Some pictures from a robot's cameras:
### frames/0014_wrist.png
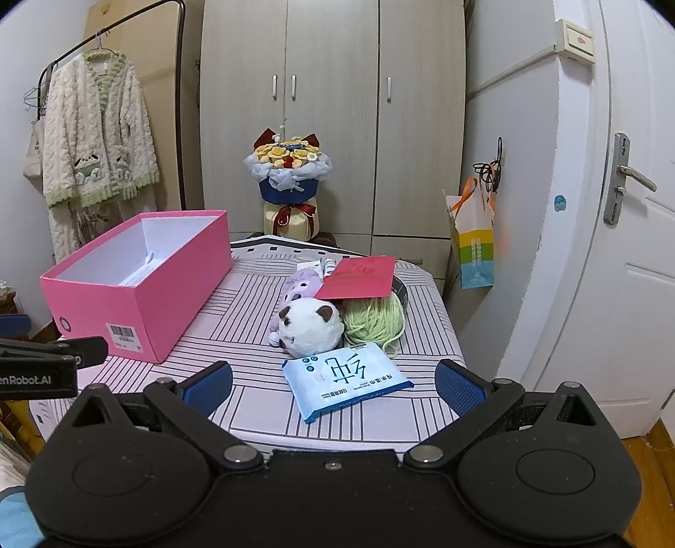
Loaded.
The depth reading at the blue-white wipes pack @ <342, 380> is 322 millimetres.
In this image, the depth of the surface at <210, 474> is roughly 51 millimetres.
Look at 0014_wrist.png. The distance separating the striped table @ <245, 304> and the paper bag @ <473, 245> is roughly 640 millimetres.
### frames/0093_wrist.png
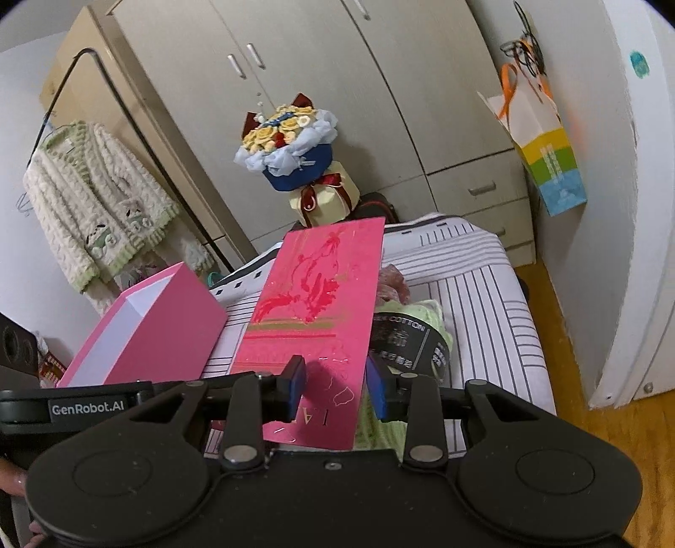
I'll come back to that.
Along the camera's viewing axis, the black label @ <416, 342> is 203 millimetres out.
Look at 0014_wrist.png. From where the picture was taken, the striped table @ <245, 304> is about 485 millimetres away.
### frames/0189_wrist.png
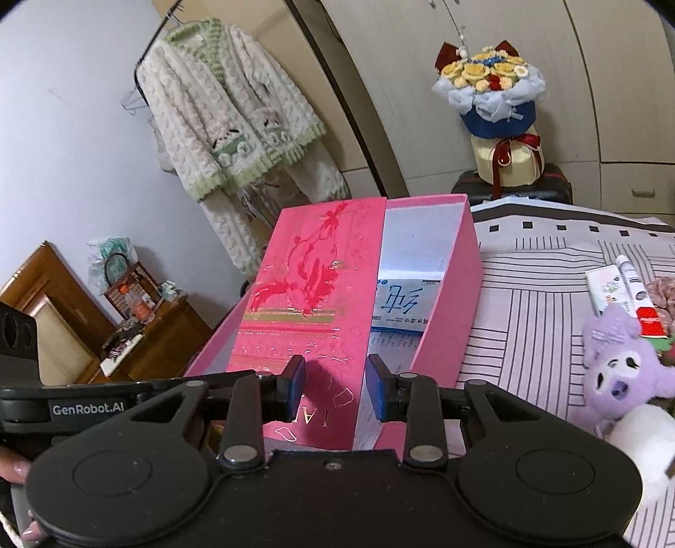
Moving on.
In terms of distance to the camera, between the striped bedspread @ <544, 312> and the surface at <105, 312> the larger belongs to the surface at <105, 312>.
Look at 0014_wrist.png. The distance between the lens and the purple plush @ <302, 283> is 443 millimetres.
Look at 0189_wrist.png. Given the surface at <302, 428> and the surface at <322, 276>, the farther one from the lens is the surface at <322, 276>.
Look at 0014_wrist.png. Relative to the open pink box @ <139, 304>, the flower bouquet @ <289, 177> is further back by 612 millimetres.
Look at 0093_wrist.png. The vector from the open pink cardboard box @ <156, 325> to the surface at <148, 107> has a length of 1198 millimetres.
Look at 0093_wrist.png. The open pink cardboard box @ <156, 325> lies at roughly 339 millimetres from the camera.
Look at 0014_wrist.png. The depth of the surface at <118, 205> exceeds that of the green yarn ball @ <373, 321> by 794 millimetres.
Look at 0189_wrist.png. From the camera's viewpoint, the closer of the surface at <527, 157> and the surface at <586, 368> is the surface at <586, 368>.
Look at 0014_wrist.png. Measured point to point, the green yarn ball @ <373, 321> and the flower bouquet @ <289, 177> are 689 millimetres apart.
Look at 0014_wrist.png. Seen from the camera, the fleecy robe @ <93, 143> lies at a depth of 834 millimetres.
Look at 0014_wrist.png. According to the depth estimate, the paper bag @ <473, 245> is 811 millimetres from the camera.
